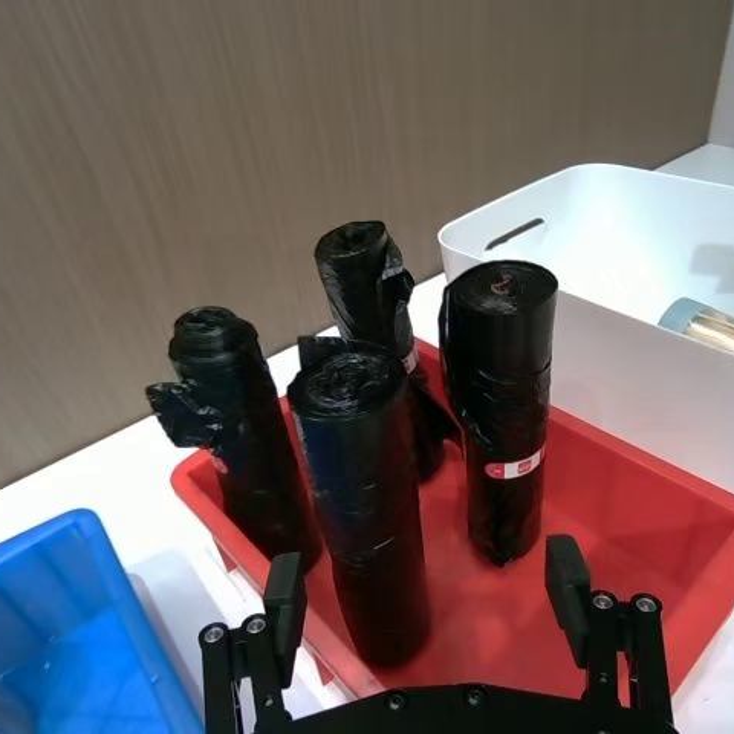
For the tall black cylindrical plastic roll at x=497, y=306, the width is 0.044 m.
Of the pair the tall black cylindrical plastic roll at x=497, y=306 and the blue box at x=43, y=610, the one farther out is the blue box.
